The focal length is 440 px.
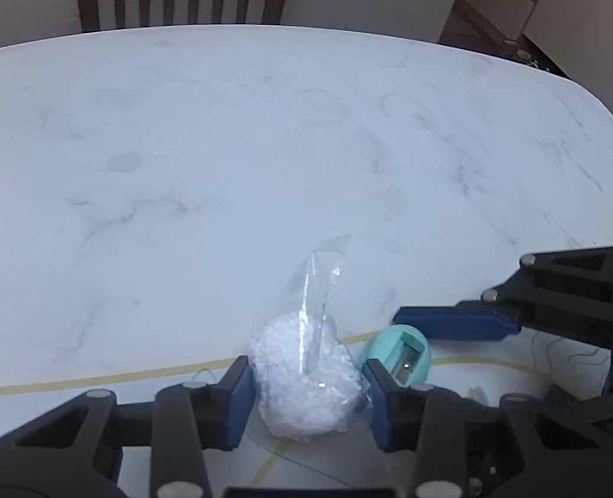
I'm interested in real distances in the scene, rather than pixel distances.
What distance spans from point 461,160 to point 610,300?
174 mm

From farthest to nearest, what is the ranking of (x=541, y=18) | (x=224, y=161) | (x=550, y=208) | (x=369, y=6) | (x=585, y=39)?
(x=541, y=18) → (x=585, y=39) → (x=369, y=6) → (x=550, y=208) → (x=224, y=161)

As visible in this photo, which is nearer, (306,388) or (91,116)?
(306,388)

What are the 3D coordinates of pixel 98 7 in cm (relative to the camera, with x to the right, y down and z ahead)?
(-42.0, -49.0, 72.0)

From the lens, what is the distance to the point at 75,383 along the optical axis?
0.544 ft

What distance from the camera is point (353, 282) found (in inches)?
8.84

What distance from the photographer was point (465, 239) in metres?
0.258

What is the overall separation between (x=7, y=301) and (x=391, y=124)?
10.71 inches

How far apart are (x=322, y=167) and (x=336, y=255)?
6.6 centimetres

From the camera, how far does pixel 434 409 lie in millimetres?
91

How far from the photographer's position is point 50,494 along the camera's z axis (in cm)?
5.0

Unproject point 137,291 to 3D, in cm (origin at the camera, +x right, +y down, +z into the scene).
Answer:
(-8.1, 2.0, 19.8)

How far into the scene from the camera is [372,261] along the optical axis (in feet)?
0.770

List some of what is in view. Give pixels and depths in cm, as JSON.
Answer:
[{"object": "table", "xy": [203, 146], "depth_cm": 26.1}]

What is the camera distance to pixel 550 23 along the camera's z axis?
6.184 ft

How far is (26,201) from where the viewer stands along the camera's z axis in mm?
213

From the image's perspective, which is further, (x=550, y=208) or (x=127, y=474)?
(x=550, y=208)

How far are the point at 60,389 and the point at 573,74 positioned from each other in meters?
2.443
